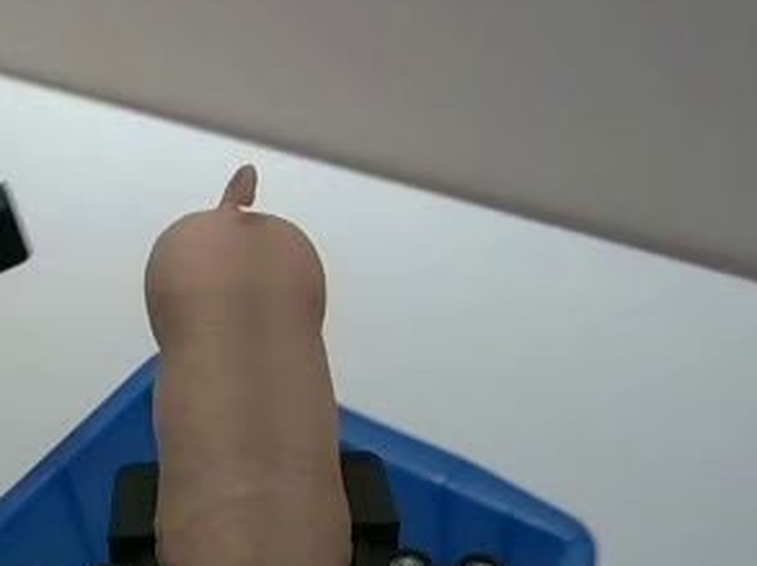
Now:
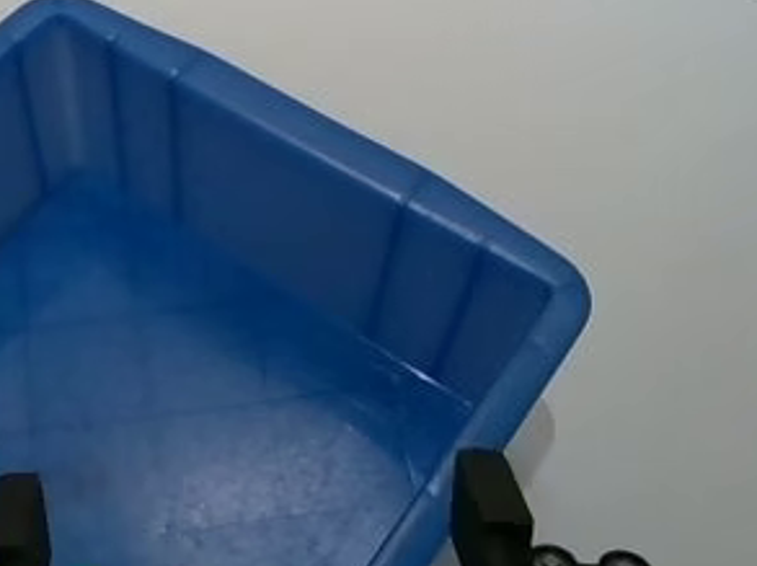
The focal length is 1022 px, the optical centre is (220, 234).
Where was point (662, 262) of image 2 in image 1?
[695, 522]
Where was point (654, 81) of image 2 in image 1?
[673, 368]
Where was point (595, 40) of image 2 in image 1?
[618, 338]
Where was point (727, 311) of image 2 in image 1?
out of view
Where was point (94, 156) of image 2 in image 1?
hidden
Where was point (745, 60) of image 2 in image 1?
[751, 343]
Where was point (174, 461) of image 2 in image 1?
out of view
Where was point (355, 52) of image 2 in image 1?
[417, 368]
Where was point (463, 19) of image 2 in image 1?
[505, 332]
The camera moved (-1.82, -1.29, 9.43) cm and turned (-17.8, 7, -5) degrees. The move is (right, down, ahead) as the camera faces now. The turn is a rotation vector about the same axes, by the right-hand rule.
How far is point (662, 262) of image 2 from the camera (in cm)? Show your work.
Match in image 1: (695, 522)
Lens distortion: small
With the camera's turn undone = (695, 522) rotated by (17.8, -7, 5) degrees = (523, 223)
Shift in x = 523 − 662 = -139 px
Pixels from centre = 523 − 220 = 303 px
Depth = (focal length × move right − pixels from centre × move ahead) ÷ shift = (1022 × (-1.82) − 303 × 9.43) ÷ (-139) = (-1860.04 − 2857.29) ÷ (-139) = -4717.33 ÷ (-139) = 33.9 cm
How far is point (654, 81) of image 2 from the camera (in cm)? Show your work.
Match in image 1: (673, 368)
Lens distortion: small
With the camera's turn undone = (673, 368) rotated by (17.8, -7, 5) degrees = (532, 81)
Shift in x = 532 − 654 = -122 px
Pixels from centre = 532 − 220 = 312 px
Depth = (focal length × move right − pixels from centre × move ahead) ÷ shift = (1022 × (-1.82) − 312 × 9.43) ÷ (-122) = (-1860.04 − 2942.16) ÷ (-122) = -4802.2 ÷ (-122) = 39.4 cm
